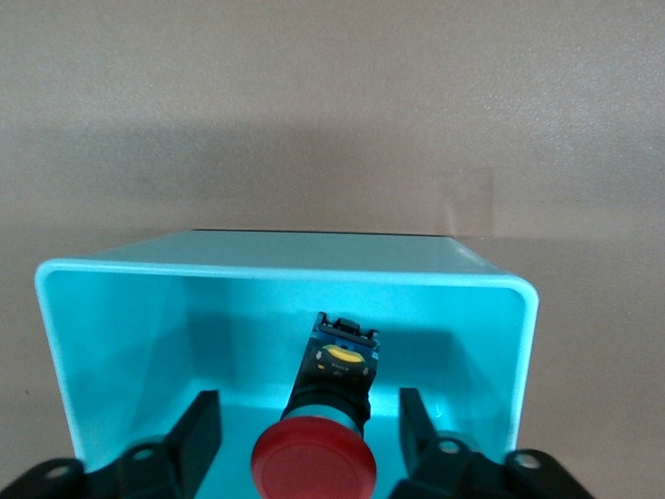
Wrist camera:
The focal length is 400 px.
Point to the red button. (x=314, y=464)
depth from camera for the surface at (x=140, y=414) Maybe 0.167 meters.
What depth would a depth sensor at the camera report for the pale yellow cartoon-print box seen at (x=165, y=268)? I can't answer that: there isn't a pale yellow cartoon-print box in the photo.
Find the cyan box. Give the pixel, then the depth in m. (x=282, y=268), 0.114 meters
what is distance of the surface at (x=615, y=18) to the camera The surface at (x=615, y=18) sits about 0.145 meters away.
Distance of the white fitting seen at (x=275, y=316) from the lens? I can't see the white fitting here.
